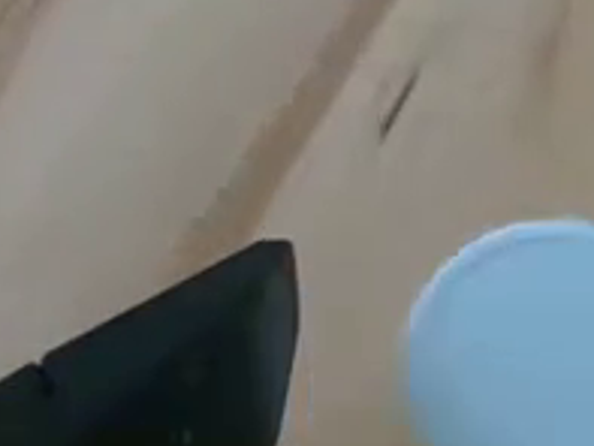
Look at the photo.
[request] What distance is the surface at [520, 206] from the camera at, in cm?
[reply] 18.3 cm from the camera.
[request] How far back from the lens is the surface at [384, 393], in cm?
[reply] The depth is 18.4 cm.
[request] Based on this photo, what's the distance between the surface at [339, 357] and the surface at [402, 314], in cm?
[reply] Just about 1.4 cm.
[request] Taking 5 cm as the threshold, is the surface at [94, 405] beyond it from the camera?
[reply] Yes.
